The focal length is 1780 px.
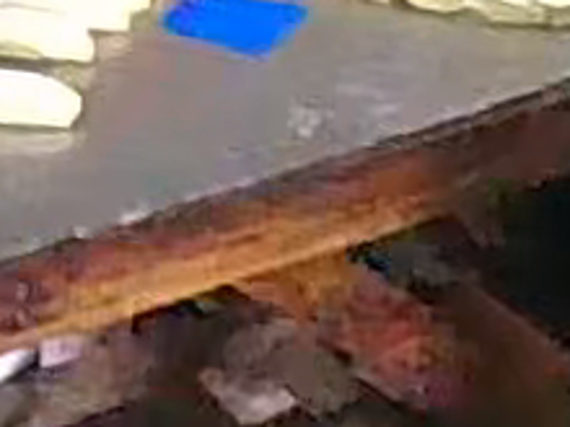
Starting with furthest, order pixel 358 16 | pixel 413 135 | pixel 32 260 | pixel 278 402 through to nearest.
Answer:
pixel 278 402 → pixel 358 16 → pixel 413 135 → pixel 32 260

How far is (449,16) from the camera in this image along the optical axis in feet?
4.285

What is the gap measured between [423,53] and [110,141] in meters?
0.237

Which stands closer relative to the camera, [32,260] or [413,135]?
[32,260]

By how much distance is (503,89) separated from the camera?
4.147 feet

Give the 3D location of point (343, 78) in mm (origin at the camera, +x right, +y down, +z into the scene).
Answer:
(41, -94, 1249)

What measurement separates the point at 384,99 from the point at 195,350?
0.791 metres

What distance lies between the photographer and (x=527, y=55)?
1.293 metres

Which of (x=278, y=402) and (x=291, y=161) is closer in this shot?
(x=291, y=161)

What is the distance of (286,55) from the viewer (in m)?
1.273

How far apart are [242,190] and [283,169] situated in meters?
0.042

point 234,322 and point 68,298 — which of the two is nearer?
point 68,298

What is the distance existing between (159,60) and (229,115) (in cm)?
7.6

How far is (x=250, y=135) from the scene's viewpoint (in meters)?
1.214

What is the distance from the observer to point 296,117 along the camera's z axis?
121.7 centimetres

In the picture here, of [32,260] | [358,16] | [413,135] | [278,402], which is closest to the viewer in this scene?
[32,260]

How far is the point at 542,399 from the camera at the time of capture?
1815 mm

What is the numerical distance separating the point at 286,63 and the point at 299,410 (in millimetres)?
752

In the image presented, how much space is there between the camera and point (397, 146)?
3.900 ft

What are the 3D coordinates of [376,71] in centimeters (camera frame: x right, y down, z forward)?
(6.5, -10.0, 125.5)

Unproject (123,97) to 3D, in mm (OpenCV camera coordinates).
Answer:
(-111, -80, 1234)

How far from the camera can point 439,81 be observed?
1.248 m

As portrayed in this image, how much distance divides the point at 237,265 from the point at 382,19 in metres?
0.267
